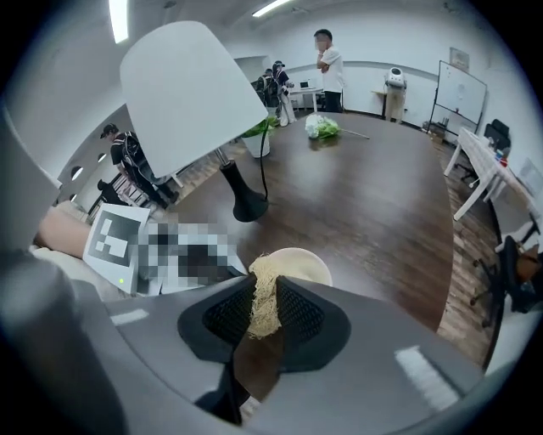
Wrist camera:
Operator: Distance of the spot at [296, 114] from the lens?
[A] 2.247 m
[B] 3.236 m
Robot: B
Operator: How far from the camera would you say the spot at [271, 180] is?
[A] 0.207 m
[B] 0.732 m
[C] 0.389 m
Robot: C
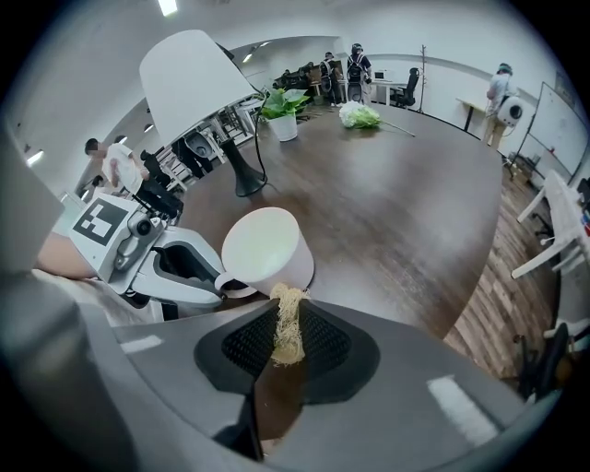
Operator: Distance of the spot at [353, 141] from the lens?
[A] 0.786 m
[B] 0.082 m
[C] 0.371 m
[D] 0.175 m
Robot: C
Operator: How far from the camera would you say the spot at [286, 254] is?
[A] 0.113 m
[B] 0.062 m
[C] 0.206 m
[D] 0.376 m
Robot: A
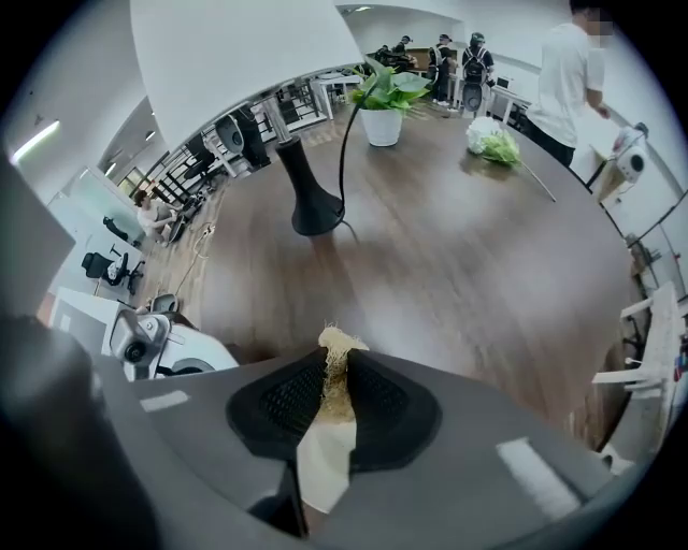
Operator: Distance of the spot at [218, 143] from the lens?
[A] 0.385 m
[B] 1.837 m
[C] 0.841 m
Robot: B
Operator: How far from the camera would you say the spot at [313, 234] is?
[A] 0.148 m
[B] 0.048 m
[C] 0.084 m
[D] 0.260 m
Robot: D
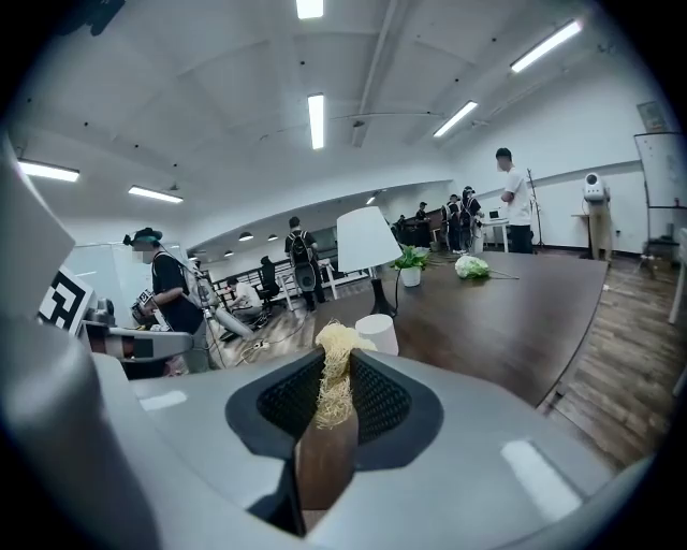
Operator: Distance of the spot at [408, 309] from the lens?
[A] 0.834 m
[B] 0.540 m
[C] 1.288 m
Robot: B
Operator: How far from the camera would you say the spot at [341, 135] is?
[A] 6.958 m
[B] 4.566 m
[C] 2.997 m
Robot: C
